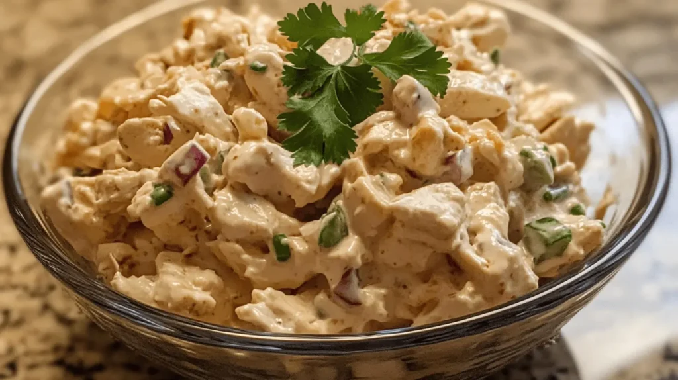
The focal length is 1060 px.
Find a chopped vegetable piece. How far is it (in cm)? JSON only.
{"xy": [546, 238], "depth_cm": 30.5}
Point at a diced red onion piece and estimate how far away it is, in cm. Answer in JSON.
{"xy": [191, 163], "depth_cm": 29.9}
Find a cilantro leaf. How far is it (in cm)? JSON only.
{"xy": [326, 108], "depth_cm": 31.2}
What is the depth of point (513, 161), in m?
0.312
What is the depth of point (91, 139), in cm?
35.7
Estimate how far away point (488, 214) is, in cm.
30.1
